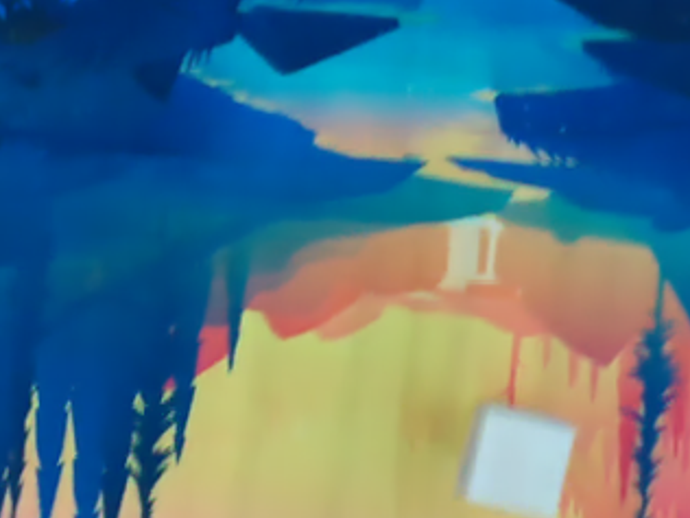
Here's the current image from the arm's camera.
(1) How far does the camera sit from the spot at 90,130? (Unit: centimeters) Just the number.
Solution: 42.9
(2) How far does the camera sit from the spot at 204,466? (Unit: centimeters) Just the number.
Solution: 41.9
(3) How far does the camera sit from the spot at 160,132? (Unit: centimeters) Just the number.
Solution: 42.7
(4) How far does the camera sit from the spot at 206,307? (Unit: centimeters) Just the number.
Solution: 42.2
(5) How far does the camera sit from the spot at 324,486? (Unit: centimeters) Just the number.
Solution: 41.4
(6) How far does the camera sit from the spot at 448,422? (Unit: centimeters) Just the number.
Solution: 41.1
